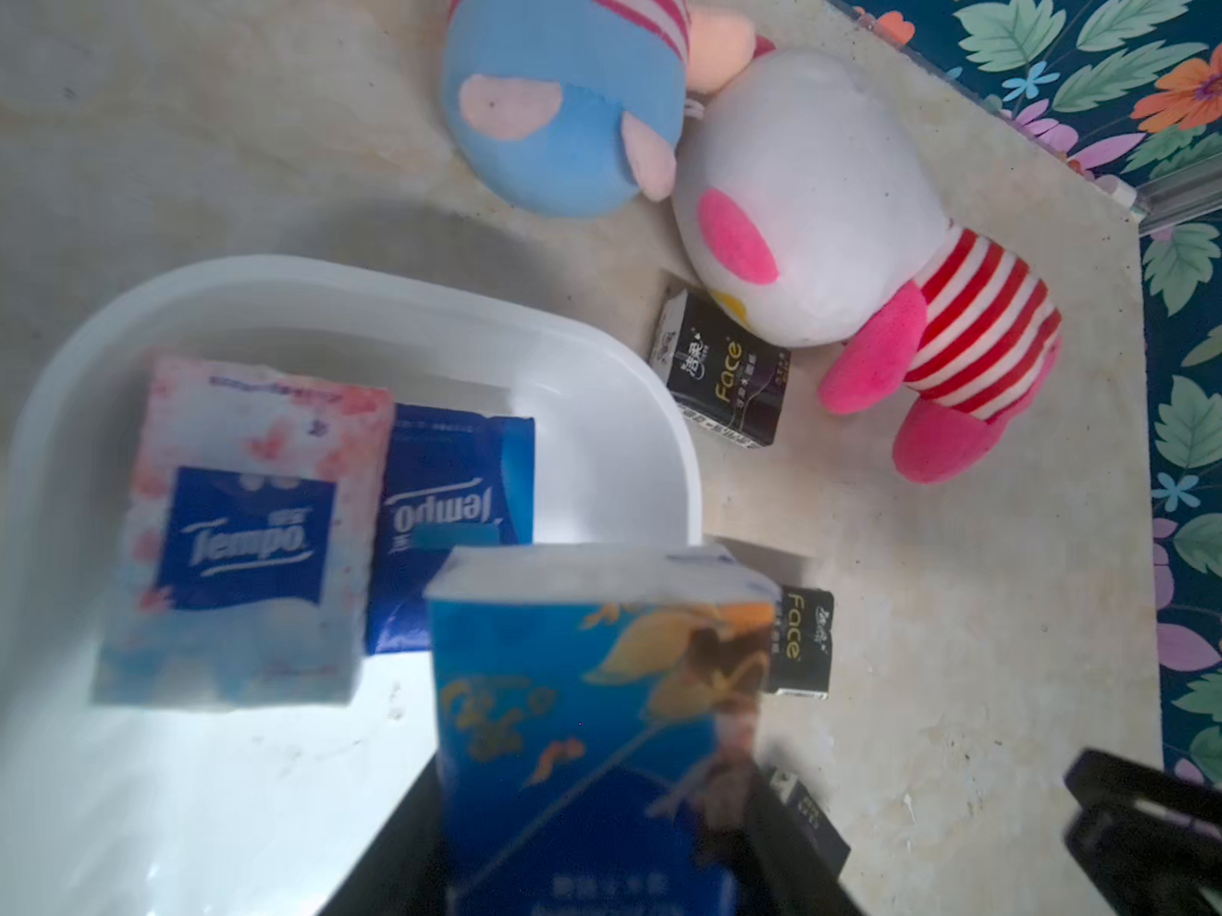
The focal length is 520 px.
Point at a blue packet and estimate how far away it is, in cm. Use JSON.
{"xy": [598, 649], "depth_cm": 6.2}
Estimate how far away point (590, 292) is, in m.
0.227
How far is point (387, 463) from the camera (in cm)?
13.3
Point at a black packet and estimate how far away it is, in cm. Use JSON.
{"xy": [721, 370], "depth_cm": 22.8}
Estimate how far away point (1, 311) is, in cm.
14.9
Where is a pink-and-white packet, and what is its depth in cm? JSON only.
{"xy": [233, 626], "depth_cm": 11.4}
